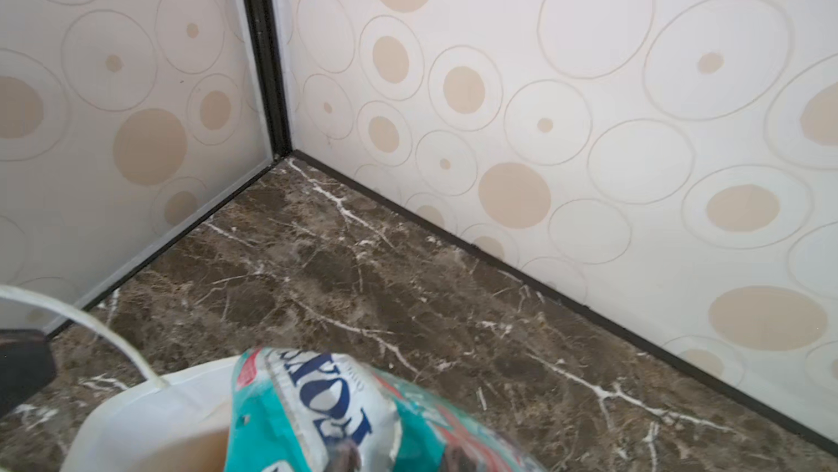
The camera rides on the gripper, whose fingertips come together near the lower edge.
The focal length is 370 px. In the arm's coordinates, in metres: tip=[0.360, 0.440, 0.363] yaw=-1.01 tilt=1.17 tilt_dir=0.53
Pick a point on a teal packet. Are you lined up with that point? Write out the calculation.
Teal packet: at (402, 422)
Where the gripper would land if it went straight down: (392, 466)
Gap right in the image ≈ 0.003 m
Gap up in the image ≈ 0.010 m
Image right, in the arm's axes = (cos(yaw), sin(yaw)) = (cos(-1.01), sin(-1.01)) = (0.532, -0.847)
Image up, in the arm's axes = (-sin(yaw), cos(yaw)) = (0.847, 0.532)
Move = gap right × image right + gap up × image up = 0.003 × (0.532, -0.847) + 0.010 × (0.847, 0.532) = (0.010, 0.003) m
New position = tip + move = (0.360, 0.440) + (0.010, 0.003) = (0.370, 0.443) m
Length of the move = √(0.010² + 0.003²) = 0.010 m
Lined up (within 0.02 m)? 0.010 < 0.02, so yes
